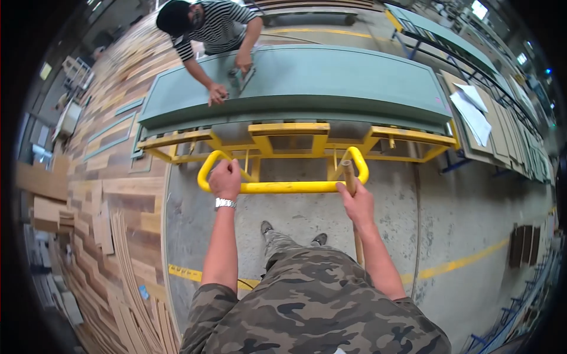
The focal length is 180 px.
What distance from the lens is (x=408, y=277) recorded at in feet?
4.18

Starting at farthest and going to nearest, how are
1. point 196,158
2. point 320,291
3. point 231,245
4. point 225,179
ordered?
point 196,158
point 225,179
point 231,245
point 320,291

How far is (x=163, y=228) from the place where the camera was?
1.43m

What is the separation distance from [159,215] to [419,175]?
8.439 ft

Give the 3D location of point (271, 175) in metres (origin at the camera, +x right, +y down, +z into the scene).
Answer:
(-0.188, -0.101, 1.545)

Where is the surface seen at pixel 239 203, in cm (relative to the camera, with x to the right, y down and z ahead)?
(-45.1, 13.3, 146.1)

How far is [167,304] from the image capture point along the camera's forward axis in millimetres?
1262

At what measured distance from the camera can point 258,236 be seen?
1.44 metres

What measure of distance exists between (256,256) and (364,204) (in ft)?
3.91

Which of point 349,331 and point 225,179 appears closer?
point 349,331

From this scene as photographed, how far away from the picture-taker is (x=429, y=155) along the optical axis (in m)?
1.15

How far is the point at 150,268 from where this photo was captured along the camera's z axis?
1.35 m

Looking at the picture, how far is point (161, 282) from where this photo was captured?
4.322 feet

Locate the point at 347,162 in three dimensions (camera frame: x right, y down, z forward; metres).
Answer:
(0.137, -0.063, 0.445)

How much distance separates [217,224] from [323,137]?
0.81 metres

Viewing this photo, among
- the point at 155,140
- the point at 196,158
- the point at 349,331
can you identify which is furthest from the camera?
the point at 196,158

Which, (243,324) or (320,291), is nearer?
(243,324)

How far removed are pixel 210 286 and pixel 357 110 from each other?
1.06 metres

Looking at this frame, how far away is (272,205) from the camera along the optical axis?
1.48m

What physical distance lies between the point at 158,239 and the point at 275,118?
161.1cm

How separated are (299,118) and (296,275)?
2.710 feet

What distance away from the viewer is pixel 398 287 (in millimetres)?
363

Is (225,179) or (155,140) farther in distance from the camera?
(155,140)
